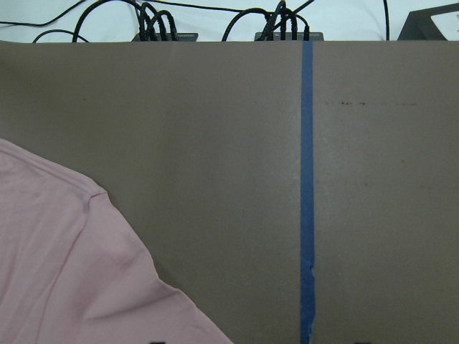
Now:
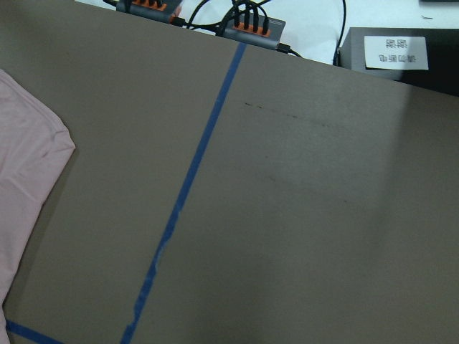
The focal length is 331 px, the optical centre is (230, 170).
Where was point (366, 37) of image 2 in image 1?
[433, 17]
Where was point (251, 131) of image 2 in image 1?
[365, 134]
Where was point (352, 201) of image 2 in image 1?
out of view
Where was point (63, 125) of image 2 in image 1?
[98, 186]
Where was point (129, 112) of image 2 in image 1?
[190, 149]
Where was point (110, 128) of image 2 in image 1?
[169, 175]
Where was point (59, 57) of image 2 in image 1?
[75, 105]
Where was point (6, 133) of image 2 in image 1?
[13, 218]
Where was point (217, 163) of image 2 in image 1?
[338, 184]
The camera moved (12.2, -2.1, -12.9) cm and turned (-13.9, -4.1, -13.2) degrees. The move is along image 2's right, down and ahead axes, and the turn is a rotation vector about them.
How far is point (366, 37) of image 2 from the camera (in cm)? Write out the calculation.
In image 1: (433, 17)
Lens distortion: small
Corrected for the turn = (433, 17) rotated by (13.9, 4.1, 13.2) degrees = (547, -39)
Parallax in x = 547 - 366 = 181 px
Pixels from centre = 547 - 230 = 317 px
Depth = (focal length * move right - pixels from centre * move ahead) / parallax = (331 * 12.2 - 317 * (-12.9)) / 181 = (4038.2 - (-4089.3)) / 181 = 8127.5 / 181 = 44.9 cm
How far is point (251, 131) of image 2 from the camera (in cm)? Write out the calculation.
In image 1: (365, 134)
Lens distortion: small
Corrected for the turn = (365, 134) rotated by (13.9, 4.1, 13.2) degrees = (415, 85)
Parallax in x = 415 - 251 = 164 px
Pixels from centre = 415 - 230 = 185 px
Depth = (focal length * move right - pixels from centre * move ahead) / parallax = (331 * 12.2 - 185 * (-12.9)) / 164 = (4038.2 - (-2386.5)) / 164 = 6424.7 / 164 = 39.2 cm
